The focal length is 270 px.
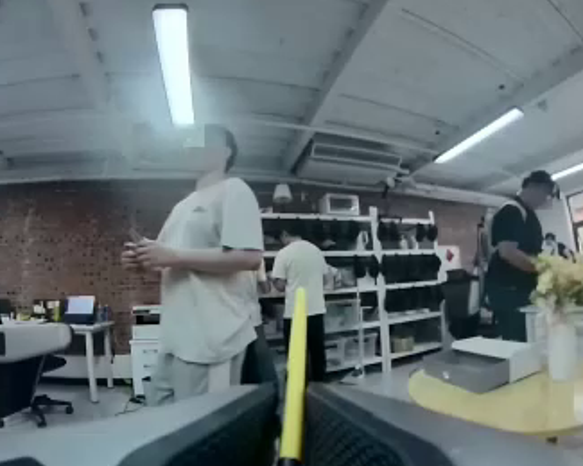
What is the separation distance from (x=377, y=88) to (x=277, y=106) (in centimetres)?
106.7

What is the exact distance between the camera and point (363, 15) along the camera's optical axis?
1705 mm

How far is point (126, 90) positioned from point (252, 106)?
128.6cm

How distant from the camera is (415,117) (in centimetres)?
299.0

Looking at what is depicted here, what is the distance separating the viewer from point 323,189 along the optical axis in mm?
3969

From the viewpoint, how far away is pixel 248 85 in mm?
2458

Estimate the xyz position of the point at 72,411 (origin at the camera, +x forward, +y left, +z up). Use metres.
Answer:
(1.799, 2.048, -1.612)

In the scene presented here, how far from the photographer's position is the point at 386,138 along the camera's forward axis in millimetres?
3201

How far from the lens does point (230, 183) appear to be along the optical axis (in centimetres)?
98.1

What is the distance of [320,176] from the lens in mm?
3825

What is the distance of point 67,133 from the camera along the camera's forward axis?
105.43 inches

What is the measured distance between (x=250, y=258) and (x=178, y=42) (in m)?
1.535

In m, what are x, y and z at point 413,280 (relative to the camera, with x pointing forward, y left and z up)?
(3.338, -1.610, -0.616)

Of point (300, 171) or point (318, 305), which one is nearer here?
point (318, 305)

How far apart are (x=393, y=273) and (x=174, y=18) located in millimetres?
3295

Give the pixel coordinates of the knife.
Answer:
(291, 373)

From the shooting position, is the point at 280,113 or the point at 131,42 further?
the point at 280,113

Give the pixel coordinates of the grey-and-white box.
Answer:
[487, 366]

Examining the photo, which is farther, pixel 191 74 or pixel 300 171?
pixel 300 171
